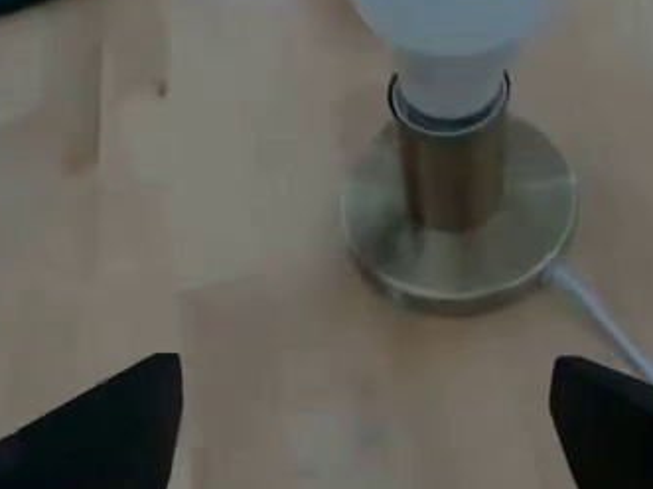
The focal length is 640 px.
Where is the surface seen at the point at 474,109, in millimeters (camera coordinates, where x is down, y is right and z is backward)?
(-44, 48, -212)

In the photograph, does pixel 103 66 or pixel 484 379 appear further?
pixel 103 66

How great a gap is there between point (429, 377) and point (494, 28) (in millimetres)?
135

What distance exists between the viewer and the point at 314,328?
27.1 cm

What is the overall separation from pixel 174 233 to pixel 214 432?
0.103m

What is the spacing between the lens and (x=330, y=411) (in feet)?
0.826

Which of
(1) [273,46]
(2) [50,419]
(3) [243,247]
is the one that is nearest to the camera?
(2) [50,419]

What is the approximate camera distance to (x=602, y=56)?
12.41 inches

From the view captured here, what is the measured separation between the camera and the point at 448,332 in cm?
25.9

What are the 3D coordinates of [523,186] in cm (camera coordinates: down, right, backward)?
(-2.5, 8.5, -28.3)

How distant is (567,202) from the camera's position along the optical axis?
0.903ft

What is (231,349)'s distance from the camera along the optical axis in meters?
0.274

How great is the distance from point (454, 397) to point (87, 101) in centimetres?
27.0

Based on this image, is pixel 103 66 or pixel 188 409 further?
pixel 103 66

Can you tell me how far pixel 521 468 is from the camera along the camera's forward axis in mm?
227

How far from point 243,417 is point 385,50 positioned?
8.09 inches

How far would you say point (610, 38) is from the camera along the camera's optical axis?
1.050 ft

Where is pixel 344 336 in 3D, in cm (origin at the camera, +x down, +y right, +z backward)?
(3.8, 0.7, -26.7)

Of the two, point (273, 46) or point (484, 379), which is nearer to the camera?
point (484, 379)

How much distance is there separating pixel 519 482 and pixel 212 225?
0.578 ft

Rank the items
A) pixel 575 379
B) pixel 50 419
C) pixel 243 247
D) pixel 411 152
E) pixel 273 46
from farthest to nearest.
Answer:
pixel 273 46
pixel 243 247
pixel 411 152
pixel 575 379
pixel 50 419

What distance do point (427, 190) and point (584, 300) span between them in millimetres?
76

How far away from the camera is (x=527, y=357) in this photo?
248 millimetres
